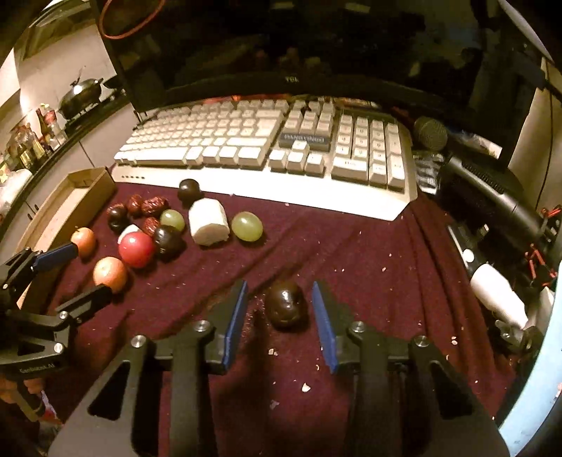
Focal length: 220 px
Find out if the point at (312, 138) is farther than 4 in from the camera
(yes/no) yes
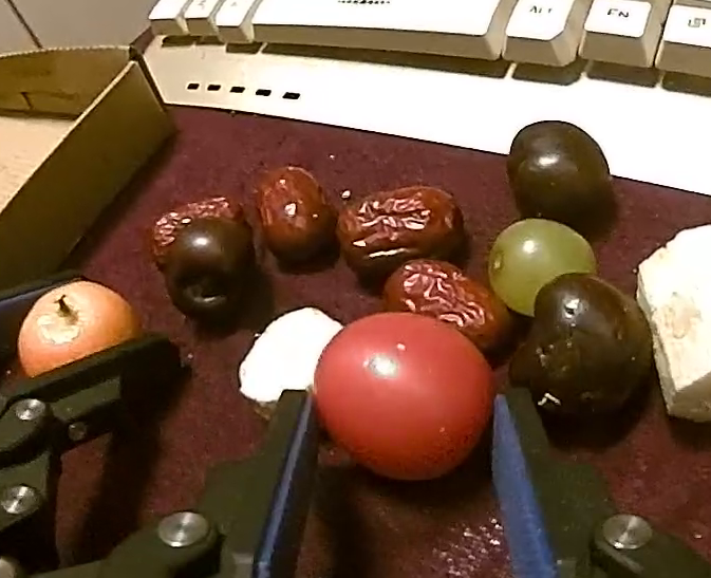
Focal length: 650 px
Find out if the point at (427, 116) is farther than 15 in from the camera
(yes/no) no
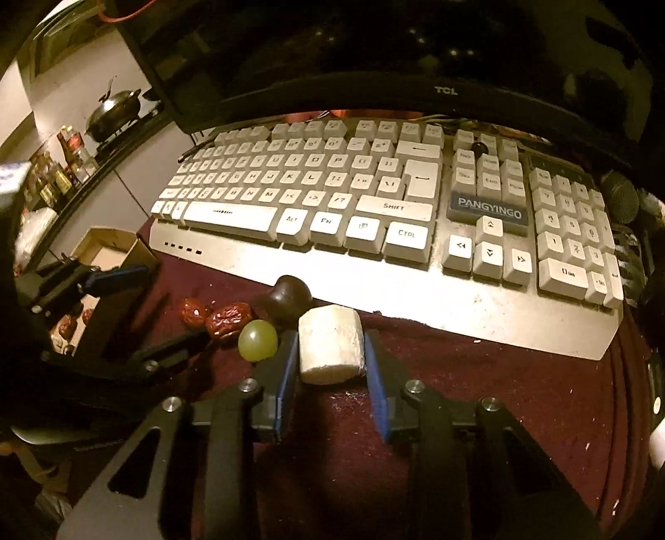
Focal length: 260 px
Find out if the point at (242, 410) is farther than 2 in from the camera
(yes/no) yes
